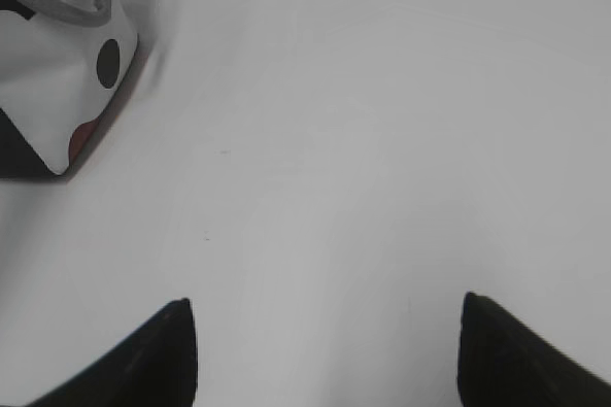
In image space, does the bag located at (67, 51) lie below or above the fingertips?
above
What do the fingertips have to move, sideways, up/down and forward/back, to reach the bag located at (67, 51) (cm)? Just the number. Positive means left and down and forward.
[21.2, -3.2, 36.0]
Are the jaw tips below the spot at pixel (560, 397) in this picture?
no
